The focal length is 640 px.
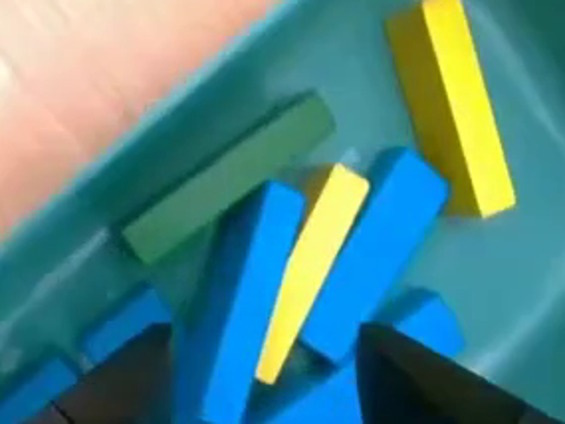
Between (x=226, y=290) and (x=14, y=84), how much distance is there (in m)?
0.09

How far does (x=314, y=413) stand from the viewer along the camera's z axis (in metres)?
0.21

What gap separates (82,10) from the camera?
203 millimetres

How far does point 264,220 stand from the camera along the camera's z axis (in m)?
0.20

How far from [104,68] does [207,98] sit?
0.139ft

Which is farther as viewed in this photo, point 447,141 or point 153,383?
point 447,141

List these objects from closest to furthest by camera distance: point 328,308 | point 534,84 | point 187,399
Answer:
point 187,399, point 328,308, point 534,84

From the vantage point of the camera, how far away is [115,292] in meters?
0.21

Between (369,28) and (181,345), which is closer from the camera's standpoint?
(181,345)

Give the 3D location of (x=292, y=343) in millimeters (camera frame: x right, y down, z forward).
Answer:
(3, 46, 225)

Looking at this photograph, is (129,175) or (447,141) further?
(447,141)

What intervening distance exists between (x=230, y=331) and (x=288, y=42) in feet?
0.34

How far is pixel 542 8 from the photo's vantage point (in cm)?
24.1

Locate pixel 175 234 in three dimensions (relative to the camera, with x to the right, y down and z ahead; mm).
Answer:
(-33, 7, 194)

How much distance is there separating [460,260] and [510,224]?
0.083 ft

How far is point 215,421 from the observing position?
7.19 inches

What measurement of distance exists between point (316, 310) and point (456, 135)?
76mm

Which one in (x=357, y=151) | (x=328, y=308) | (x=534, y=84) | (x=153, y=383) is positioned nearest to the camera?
(x=153, y=383)

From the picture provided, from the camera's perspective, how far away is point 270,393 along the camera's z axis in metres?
0.22

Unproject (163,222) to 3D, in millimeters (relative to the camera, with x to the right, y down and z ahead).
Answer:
(-36, 3, 192)

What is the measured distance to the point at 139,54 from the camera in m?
0.21

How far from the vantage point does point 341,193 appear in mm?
209

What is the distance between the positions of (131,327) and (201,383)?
32 mm
